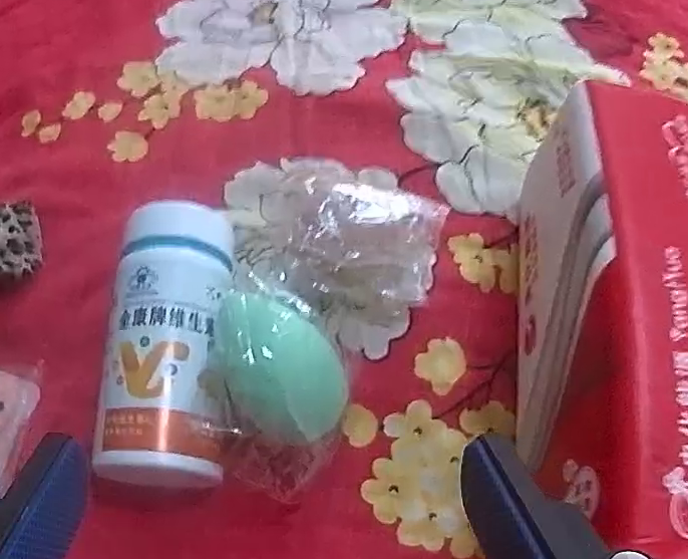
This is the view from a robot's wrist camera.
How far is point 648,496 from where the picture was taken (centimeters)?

14.3

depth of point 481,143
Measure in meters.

0.298

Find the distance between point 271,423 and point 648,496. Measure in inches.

4.9

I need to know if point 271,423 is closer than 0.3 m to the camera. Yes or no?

Yes

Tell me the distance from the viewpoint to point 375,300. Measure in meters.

0.250

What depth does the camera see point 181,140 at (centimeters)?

31.4

